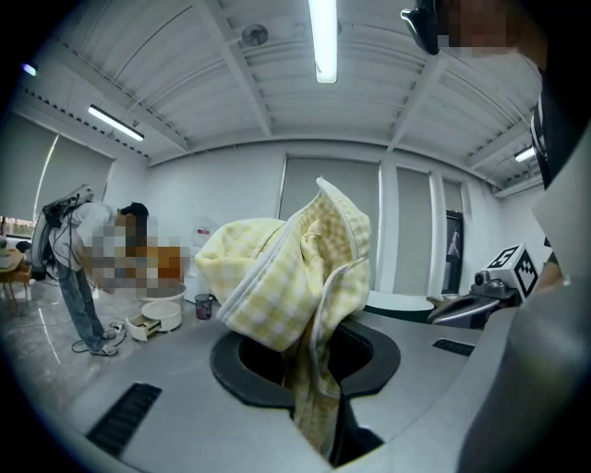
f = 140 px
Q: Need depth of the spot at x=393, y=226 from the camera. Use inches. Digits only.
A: 70.3
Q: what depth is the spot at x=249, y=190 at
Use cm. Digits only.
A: 207.3
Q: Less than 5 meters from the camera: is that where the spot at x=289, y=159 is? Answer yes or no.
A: yes
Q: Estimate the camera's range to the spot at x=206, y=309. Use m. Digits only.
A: 1.433
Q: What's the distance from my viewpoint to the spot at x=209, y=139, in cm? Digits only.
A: 210.3
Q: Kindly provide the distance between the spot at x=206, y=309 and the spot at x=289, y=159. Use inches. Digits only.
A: 99.6
